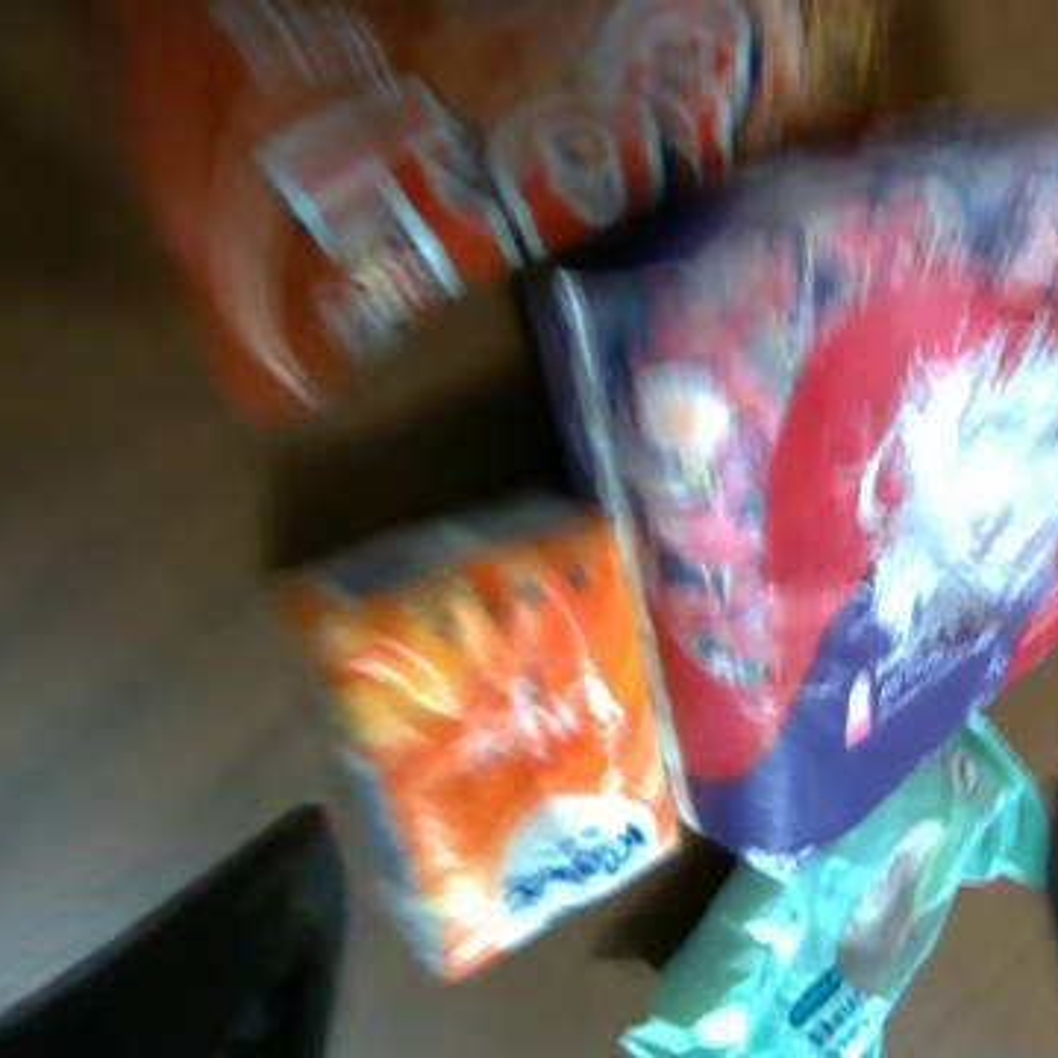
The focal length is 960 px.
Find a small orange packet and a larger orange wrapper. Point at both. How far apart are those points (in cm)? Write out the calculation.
Small orange packet: at (486, 771), depth ≈ 15.5 cm
Larger orange wrapper: at (474, 163), depth ≈ 12.5 cm
Difference across the image ≈ 8.8 cm
Depth difference = 15.5 - 12.5 = 3.0 cm
Total distance = sqrt(difference across the image^2 + depth difference^2) = sqrt(8.8^2 + 3.0^2) = 9.3 cm
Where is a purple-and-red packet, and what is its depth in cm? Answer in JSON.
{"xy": [871, 504], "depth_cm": 15.9}
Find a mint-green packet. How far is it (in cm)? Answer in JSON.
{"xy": [871, 918], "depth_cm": 23.5}
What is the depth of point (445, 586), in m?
0.146
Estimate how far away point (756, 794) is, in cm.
17.2
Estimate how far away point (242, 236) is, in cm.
11.4
